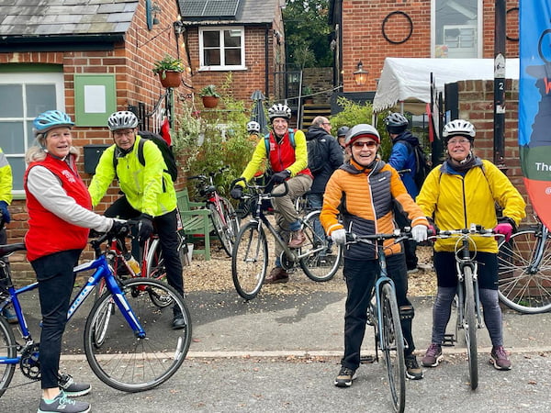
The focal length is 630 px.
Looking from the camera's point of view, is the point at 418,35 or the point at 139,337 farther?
the point at 418,35

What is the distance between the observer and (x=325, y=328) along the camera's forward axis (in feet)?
19.0

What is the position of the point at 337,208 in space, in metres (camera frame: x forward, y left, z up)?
(4.53, -0.44, -0.02)

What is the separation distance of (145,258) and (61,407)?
2.10 meters

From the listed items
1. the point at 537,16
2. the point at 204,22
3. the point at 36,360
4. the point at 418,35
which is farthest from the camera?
the point at 204,22

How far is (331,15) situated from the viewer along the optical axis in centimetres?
2653

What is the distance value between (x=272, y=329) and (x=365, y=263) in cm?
169

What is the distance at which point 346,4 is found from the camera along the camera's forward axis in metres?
15.2

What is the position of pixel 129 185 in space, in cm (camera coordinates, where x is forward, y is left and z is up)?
(580, 134, 19)

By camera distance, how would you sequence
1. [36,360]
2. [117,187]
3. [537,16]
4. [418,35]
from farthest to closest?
1. [418,35]
2. [117,187]
3. [537,16]
4. [36,360]

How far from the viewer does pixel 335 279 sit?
25.9ft

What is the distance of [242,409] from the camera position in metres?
4.12

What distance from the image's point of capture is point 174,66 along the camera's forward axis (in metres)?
8.55

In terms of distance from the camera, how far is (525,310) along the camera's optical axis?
6016 millimetres

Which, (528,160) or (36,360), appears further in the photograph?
(528,160)

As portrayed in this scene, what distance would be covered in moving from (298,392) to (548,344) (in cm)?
229

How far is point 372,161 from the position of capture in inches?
173

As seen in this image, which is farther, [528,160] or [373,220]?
[528,160]

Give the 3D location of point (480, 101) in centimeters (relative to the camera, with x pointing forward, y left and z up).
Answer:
(632, -206, 105)

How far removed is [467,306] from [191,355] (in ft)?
7.28

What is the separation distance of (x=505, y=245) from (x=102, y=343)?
12.9 feet

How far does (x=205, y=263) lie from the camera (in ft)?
28.7

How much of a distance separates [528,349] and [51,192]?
3.86 metres
